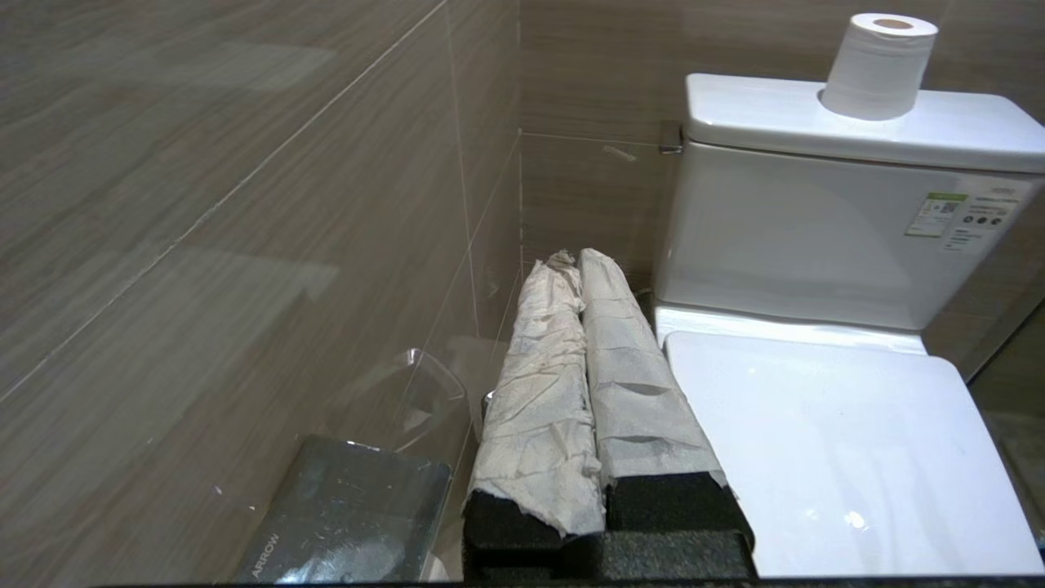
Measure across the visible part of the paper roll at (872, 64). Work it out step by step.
Physical span ≈ 9.6 cm
Edges: (838, 53), (921, 80)
Apparent span = √((921 − 838)² + (80 − 53)²) = 87 px
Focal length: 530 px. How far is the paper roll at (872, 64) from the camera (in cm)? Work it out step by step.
Depth = focal length × physical span / apparent span = 530 × 9.6 / 87 = 58.5 cm
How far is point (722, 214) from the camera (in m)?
0.709
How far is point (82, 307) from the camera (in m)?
0.196
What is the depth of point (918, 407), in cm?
67.7
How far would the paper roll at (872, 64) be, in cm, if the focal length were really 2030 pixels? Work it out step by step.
Depth = focal length × physical span / apparent span = 2030 × 9.6 / 87 = 224.0 cm
